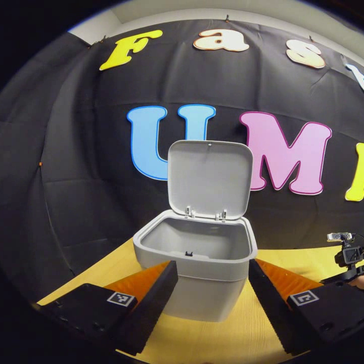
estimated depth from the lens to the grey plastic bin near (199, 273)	20.0 cm
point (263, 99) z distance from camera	42.4 cm
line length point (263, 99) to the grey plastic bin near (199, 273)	57.5 cm
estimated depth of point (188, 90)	48.9 cm
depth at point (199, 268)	19.8 cm
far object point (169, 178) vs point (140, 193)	point (140, 193)
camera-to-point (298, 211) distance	50.7 cm
